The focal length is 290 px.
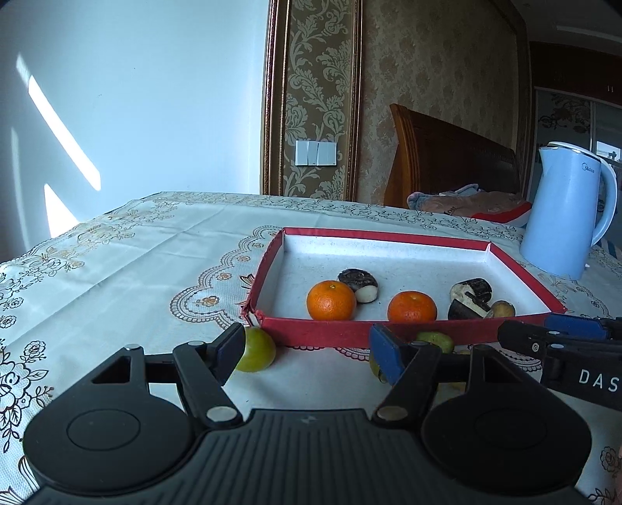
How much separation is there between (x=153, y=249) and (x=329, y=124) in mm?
840

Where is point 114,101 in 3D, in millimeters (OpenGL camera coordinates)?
(-595, 484, -651)

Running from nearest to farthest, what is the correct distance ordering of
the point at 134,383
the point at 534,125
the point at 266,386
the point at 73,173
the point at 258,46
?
the point at 134,383, the point at 266,386, the point at 73,173, the point at 258,46, the point at 534,125

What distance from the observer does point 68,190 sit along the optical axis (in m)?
0.665

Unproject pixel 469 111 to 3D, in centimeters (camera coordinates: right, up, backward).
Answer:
(108.0, 98.2, -154.8)

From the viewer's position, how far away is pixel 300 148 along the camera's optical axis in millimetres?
971

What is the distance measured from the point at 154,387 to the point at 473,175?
6.305ft

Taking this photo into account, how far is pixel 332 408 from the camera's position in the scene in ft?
0.562

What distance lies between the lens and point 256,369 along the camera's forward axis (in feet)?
0.625

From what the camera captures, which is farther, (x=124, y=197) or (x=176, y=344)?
(x=124, y=197)

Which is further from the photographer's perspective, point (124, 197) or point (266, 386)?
point (124, 197)

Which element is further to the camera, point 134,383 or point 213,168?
point 213,168

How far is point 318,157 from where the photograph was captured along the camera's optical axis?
3.351 feet

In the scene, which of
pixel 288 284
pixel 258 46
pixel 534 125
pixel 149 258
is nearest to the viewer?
pixel 288 284

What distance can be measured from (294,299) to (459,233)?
15.84 inches

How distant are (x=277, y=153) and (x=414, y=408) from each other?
0.962 m

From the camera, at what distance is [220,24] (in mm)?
694

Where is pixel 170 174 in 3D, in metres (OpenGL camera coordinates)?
(-0.445, 0.270, -0.837)

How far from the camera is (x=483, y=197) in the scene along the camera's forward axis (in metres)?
1.383

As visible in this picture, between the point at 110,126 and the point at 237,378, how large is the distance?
2.914ft

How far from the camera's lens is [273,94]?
33.04 inches

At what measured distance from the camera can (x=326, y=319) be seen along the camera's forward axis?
0.782ft

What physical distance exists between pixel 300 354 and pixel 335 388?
0.042 meters
